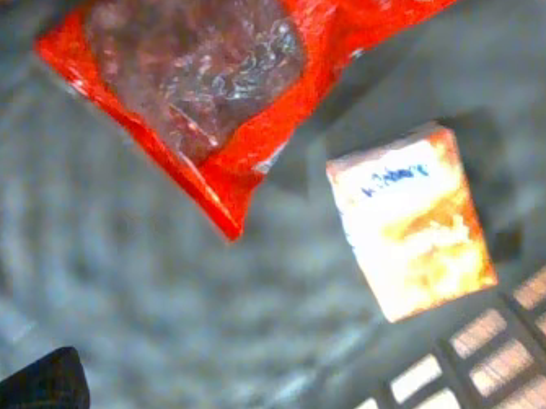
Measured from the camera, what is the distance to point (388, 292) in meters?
0.224

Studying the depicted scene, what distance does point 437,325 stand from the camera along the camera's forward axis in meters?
0.244

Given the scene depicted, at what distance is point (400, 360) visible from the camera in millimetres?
252

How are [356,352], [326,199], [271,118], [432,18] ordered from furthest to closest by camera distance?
[356,352] → [326,199] → [432,18] → [271,118]

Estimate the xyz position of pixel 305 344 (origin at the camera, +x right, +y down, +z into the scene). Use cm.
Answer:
(1.7, 6.9, 26.3)

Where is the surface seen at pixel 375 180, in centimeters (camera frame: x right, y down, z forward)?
(4.1, -1.0, 20.8)

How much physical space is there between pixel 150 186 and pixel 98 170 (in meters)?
0.023

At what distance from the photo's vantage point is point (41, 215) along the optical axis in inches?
9.73

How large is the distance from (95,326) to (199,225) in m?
0.074

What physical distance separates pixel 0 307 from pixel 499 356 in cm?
22.7

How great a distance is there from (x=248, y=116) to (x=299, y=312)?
0.360 feet

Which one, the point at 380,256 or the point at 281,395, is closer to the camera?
the point at 380,256

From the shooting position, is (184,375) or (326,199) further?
(184,375)

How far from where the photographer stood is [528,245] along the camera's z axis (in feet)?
0.778

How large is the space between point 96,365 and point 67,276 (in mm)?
49

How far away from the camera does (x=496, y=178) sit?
0.232 m

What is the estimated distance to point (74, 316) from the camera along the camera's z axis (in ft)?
0.865

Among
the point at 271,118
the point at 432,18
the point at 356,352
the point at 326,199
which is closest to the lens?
the point at 271,118

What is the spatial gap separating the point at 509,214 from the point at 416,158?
6.7cm

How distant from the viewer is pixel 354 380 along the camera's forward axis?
0.853 feet

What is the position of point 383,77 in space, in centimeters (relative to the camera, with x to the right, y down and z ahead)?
(4.8, -5.4, 22.1)

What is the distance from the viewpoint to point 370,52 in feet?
0.717
